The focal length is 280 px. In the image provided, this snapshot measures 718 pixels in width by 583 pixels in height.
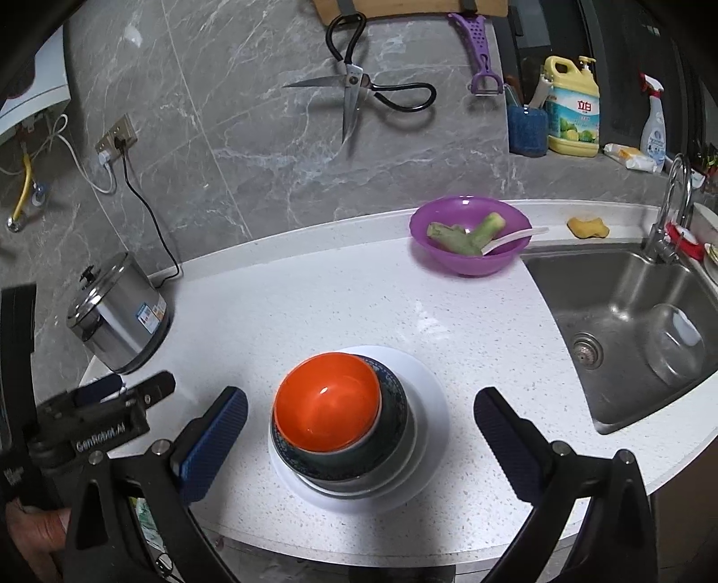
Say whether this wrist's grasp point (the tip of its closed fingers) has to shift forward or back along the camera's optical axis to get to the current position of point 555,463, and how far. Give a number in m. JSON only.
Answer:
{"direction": "back", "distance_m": 0.073}

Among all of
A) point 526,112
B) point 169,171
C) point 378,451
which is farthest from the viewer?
point 169,171

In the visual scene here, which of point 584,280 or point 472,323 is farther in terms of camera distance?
point 584,280

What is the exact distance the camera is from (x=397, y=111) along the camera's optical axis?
37.5 centimetres

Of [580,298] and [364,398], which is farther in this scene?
[580,298]

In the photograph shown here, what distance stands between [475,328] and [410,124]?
35.3 centimetres

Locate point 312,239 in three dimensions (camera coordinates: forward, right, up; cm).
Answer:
(56.6, -10.4, 15.0)

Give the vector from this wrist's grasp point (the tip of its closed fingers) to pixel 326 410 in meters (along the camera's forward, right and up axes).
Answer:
(0.142, -0.037, -0.068)

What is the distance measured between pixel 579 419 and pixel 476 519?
161mm

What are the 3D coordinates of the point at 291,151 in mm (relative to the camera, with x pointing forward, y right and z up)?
(439, -130, 294)

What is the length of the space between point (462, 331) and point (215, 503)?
405 mm

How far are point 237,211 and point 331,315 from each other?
32.8cm

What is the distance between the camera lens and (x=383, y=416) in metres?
0.250

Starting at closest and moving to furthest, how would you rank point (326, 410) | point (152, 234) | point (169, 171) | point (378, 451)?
point (378, 451) < point (326, 410) < point (169, 171) < point (152, 234)

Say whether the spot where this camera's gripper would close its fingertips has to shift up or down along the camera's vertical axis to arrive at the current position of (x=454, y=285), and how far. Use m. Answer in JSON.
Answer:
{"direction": "up", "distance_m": 0.076}

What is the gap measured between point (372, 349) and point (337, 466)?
18.2 centimetres

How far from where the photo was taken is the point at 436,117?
1.233ft

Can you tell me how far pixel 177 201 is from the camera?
51.0 cm

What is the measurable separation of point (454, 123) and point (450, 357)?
0.390 meters

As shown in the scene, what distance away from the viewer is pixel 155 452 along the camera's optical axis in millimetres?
60

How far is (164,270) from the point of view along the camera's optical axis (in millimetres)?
666

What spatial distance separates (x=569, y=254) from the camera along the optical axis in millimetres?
462

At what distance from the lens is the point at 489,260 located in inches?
13.76

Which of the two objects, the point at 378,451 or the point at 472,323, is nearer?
the point at 378,451

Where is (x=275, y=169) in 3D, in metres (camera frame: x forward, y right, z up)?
(0.465, -0.165, 0.272)

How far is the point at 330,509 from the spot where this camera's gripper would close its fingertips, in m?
0.192

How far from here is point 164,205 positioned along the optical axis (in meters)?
0.515
